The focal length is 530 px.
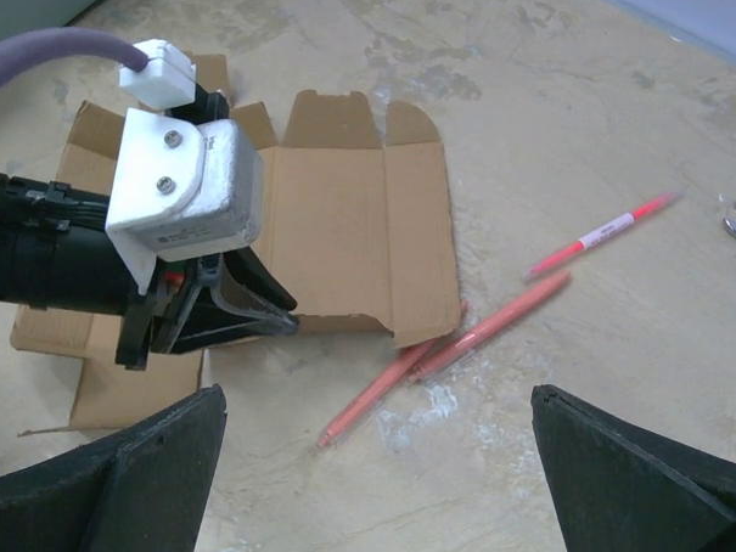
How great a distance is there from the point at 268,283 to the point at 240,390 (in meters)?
0.102

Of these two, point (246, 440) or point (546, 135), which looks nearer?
point (246, 440)

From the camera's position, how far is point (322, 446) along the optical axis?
0.349m

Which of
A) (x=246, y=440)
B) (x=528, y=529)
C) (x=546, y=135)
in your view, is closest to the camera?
(x=528, y=529)

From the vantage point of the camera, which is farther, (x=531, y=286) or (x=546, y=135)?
(x=546, y=135)

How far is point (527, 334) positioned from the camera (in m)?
0.372

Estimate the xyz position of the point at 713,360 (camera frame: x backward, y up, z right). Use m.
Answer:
(-0.352, -0.058, 0.238)

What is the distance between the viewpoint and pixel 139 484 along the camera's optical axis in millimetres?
96

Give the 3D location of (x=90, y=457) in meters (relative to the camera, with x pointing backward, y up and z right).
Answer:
(-0.091, -0.031, -0.047)

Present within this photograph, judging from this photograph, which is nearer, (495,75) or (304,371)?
(304,371)

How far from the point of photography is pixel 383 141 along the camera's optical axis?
467mm

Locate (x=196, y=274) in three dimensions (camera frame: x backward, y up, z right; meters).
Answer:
(-0.230, 0.001, -0.074)

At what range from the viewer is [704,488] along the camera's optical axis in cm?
6.9

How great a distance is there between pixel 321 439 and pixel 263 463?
4.1 cm

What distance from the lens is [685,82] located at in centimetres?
47.1

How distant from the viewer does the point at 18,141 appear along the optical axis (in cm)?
50.1

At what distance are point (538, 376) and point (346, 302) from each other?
5.79 inches

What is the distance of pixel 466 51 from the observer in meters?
0.509

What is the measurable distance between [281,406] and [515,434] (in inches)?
6.23

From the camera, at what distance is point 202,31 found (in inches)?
21.79

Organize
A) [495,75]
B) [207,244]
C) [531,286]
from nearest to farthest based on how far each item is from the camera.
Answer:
[207,244] < [531,286] < [495,75]

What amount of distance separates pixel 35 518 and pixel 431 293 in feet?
1.082
